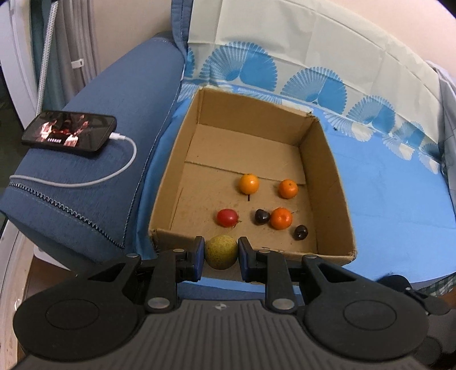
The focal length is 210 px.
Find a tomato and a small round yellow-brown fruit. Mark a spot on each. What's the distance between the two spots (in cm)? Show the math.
Tomato: at (227, 217), depth ~ 33.5 cm
Small round yellow-brown fruit: at (221, 249), depth ~ 12.7 cm
Difference across the image ~ 1.1 cm
Depth difference = 33.5 - 12.7 = 20.8 cm
Distance = sqrt(difference across the image**2 + depth difference**2) = sqrt(1.1**2 + 20.8**2) = 20.8 cm
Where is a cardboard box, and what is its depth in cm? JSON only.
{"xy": [230, 135], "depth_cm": 48.7}
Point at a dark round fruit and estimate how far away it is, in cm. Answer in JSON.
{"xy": [262, 216], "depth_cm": 35.0}
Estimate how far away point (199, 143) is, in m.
0.452
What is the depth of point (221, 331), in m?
0.048
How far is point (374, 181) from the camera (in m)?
0.527
